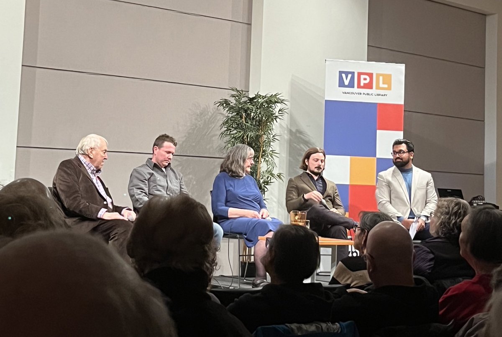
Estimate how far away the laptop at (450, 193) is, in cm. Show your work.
Edge pixels: (437, 192), (463, 194)
Physical span: about 33.6 cm
Span in the image = sqrt((463 - 437)^2 + (194 - 192)^2) = 26 px
Focal length: about 550 px
Depth = focal length * physical span / span in the image = 550 * 33.6 / 26 = 710.8 cm
